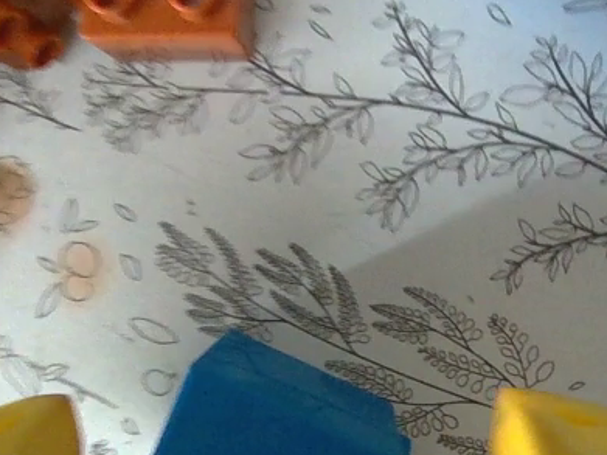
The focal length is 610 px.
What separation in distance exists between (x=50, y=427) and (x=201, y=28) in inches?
2.84

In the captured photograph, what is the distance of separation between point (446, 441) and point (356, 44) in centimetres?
8.5

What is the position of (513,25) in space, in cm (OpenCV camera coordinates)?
(4.4, -4.2, 12.6)

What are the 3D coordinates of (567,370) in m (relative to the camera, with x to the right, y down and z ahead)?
(0.053, 0.029, 0.126)

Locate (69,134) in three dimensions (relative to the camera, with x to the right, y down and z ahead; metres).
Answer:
(-0.053, -0.021, 0.135)

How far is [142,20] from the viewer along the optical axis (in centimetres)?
11.2

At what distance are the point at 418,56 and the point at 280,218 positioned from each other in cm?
4.5

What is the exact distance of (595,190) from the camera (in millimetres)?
125

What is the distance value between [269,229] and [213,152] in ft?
0.068

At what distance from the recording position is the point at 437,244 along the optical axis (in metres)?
0.128

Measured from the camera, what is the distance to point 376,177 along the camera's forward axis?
0.129 meters

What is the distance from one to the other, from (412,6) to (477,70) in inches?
0.76

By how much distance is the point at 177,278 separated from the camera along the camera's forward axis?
0.437 ft

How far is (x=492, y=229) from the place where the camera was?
5.00 inches

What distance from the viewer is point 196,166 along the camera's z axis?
0.132 metres

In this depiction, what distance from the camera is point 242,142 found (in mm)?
131

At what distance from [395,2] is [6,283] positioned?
0.351ft

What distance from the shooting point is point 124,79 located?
133 mm
